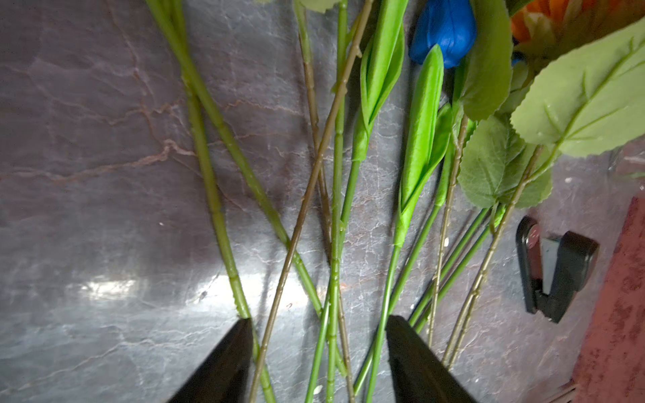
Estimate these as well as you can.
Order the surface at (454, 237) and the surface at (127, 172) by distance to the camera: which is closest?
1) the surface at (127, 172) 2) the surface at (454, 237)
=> 1
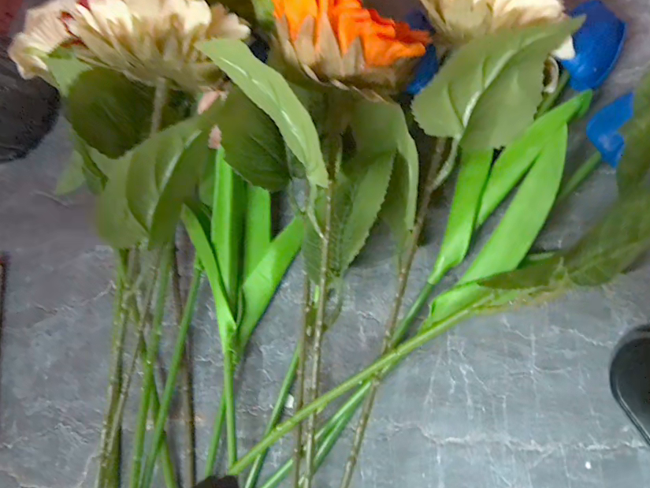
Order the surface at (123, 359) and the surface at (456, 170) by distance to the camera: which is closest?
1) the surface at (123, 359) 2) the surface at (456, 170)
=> 2
